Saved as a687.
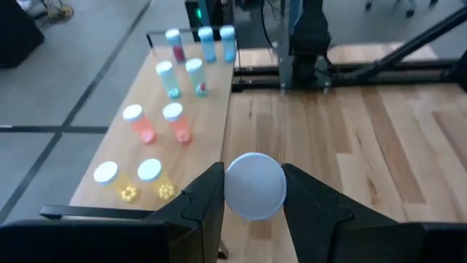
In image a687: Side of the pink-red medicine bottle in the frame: left.
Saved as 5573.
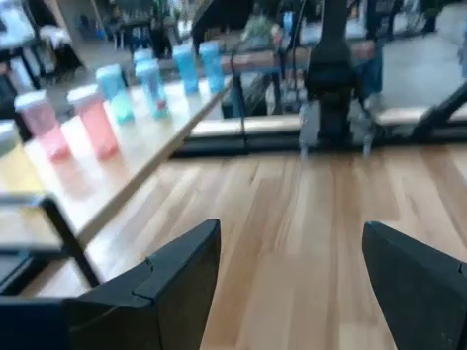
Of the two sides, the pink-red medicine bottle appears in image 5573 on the left.
